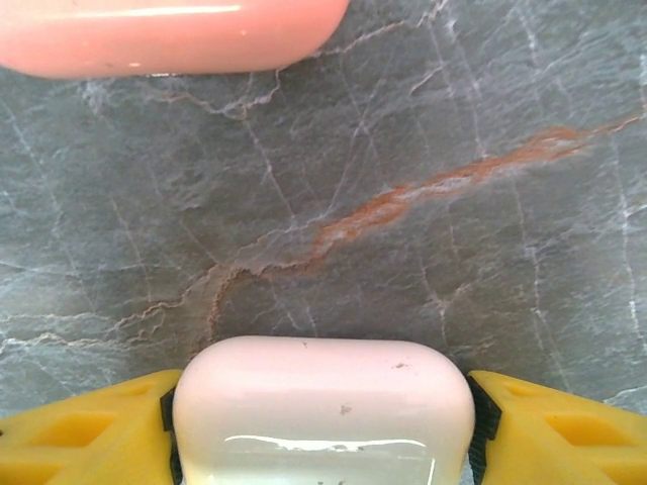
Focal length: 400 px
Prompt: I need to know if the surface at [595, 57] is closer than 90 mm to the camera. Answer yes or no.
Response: Yes.

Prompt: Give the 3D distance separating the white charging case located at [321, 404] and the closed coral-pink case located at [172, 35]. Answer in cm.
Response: 6.3 cm.

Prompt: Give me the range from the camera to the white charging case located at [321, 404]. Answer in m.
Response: 0.071 m.

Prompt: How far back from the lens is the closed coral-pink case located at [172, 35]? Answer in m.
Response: 0.051 m.

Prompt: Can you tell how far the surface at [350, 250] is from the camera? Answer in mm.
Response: 80 mm.

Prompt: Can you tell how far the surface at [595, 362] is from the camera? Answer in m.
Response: 0.089 m.

